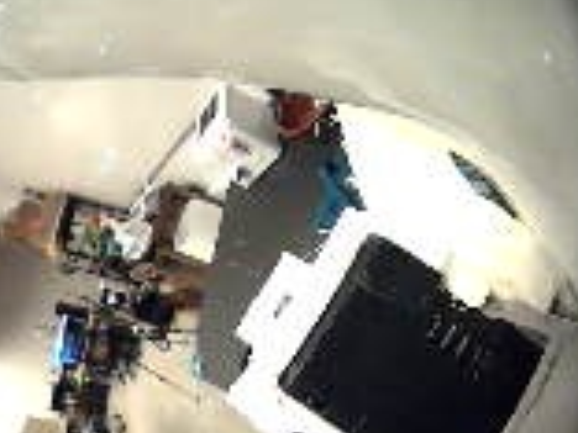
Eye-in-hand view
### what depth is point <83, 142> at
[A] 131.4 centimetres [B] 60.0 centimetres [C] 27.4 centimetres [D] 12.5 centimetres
A

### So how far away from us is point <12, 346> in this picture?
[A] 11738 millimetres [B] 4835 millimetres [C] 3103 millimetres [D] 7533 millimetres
C

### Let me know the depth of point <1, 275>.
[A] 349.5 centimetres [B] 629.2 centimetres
A

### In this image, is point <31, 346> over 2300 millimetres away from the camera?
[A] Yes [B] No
A

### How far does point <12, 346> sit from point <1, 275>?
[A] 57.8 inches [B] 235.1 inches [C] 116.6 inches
A

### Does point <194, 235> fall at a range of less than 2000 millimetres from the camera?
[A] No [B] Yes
B

